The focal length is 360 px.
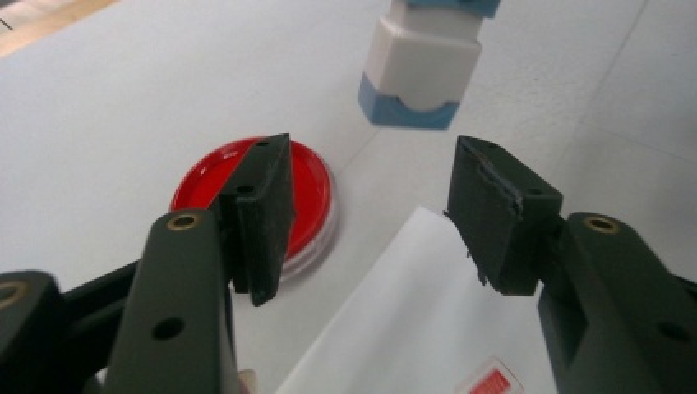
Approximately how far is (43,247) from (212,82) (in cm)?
13.8

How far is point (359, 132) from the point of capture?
20.9 cm

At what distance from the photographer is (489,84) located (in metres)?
0.225

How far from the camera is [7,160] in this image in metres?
0.214

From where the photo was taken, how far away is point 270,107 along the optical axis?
226mm

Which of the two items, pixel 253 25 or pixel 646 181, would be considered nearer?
pixel 646 181

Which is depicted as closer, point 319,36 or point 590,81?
point 590,81

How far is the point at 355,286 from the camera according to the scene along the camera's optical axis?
0.505 ft

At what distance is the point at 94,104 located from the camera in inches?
9.46

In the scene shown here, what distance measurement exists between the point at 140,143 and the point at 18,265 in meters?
0.085

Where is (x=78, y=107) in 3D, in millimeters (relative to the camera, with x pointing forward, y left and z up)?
(239, 183, 61)

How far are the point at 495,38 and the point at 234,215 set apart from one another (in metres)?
0.250

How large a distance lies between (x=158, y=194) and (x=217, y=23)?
17.3cm

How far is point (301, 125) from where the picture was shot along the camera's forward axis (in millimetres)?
214

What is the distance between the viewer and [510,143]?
196 millimetres

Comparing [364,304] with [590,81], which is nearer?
[364,304]

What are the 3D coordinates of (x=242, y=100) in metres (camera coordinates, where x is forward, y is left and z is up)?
(0.232, 0.069, 0.063)
